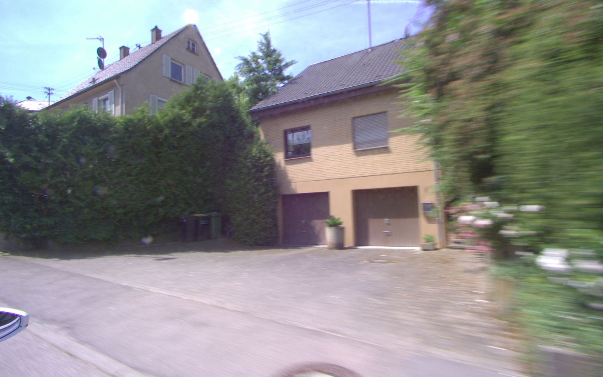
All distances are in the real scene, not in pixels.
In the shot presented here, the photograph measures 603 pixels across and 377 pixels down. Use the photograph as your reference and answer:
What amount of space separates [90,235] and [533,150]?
36.5 feet

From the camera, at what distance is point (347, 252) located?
1064 cm

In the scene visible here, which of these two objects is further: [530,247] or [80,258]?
[80,258]

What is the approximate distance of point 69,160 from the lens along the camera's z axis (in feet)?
29.6

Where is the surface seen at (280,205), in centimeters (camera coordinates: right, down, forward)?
(-94, 48, 1373)

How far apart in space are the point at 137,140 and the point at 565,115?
11075 millimetres

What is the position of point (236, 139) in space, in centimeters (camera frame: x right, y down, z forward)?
(-294, -234, 1380)

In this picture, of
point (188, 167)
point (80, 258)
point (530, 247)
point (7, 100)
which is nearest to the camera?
point (530, 247)

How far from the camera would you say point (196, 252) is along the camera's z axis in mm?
9708

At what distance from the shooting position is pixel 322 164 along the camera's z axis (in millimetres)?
12601

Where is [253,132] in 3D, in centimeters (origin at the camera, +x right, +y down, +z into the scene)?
(-227, -280, 1461)

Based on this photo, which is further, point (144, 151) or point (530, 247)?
point (144, 151)

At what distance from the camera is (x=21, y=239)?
8370mm

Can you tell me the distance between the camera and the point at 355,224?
39.7 ft

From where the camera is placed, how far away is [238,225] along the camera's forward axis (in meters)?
12.6

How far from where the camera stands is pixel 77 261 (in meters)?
7.09

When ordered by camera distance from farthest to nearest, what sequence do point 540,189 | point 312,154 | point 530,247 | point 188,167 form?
point 312,154 → point 188,167 → point 530,247 → point 540,189

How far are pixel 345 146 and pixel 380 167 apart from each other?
1.66 meters

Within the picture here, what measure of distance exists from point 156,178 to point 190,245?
2.64 meters

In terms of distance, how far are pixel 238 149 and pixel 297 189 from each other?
3187 millimetres

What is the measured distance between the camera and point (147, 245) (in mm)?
10723

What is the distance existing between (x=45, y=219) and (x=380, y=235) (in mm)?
10688

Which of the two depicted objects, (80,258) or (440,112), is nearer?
(440,112)
